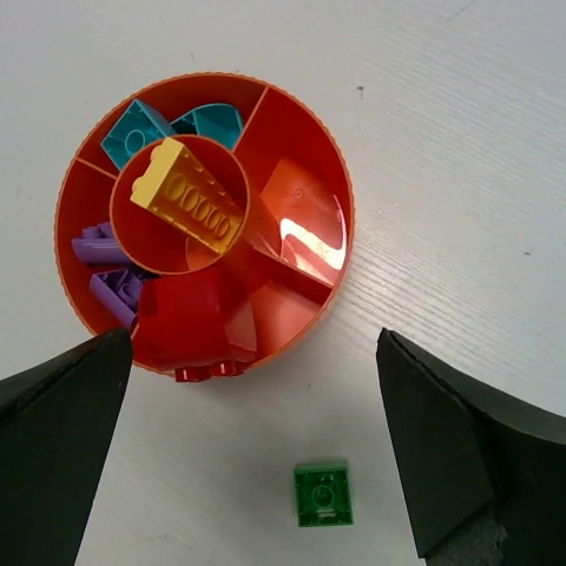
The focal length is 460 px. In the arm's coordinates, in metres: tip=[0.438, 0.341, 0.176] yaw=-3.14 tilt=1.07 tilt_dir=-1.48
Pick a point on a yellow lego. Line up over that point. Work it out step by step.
Yellow lego: at (188, 195)
Where the gripper would land: (281, 350)
Offset right in the picture ≈ -0.043 m
Offset up in the picture ≈ 0.072 m
Picture right, in the arm's axes = (cos(yaw), sin(yaw)) = (cos(-3.14), sin(-3.14)) = (-1.000, -0.002)
Picture up, in the arm's axes = (-sin(yaw), cos(yaw)) = (0.002, -1.000)
Move = offset right × picture right + offset up × picture up = -0.043 × (-1.000, -0.002) + 0.072 × (0.002, -1.000) = (0.043, -0.072) m
New position = tip + move = (0.438, 0.341) + (0.043, -0.072) = (0.481, 0.269) m
Distance to move = √(0.043² + (-0.072)²) = 0.084 m
Lined up to begin with (within 0.02 m)? 0.084 ≥ 0.02, so no
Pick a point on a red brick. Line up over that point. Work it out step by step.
Red brick: at (190, 324)
Where the gripper would land: (281, 350)
Offset right in the picture ≈ -0.031 m
Offset up in the picture ≈ 0.008 m
Picture right, in the arm's axes = (cos(yaw), sin(yaw)) = (cos(-3.14), sin(-3.14)) = (-1.000, -0.002)
Picture up, in the arm's axes = (-sin(yaw), cos(yaw)) = (0.002, -1.000)
Move = offset right × picture right + offset up × picture up = -0.031 × (-1.000, -0.002) + 0.008 × (0.002, -1.000) = (0.031, -0.008) m
New position = tip + move = (0.438, 0.341) + (0.031, -0.008) = (0.469, 0.333) m
Distance to move = √(0.031² + (-0.008)²) = 0.032 m
Lined up to begin with (within 0.02 m)? 0.032 ≥ 0.02, so no
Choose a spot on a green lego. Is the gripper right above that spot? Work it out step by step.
Green lego: at (322, 493)
Where the gripper would land: (281, 350)
Offset right in the picture ≈ 0.014 m
Offset up in the picture ≈ -0.079 m
Picture right, in the arm's axes = (cos(yaw), sin(yaw)) = (cos(-3.14), sin(-3.14)) = (-1.000, -0.002)
Picture up, in the arm's axes = (-sin(yaw), cos(yaw)) = (0.002, -1.000)
Move = offset right × picture right + offset up × picture up = 0.014 × (-1.000, -0.002) + (-0.079) × (0.002, -1.000) = (-0.014, 0.079) m
New position = tip + move = (0.438, 0.341) + (-0.014, 0.079) = (0.424, 0.420) m
Distance to move = √((-0.014)² + 0.079²) = 0.080 m
Lined up (within 0.02 m)? 0.080 ≥ 0.02, so no
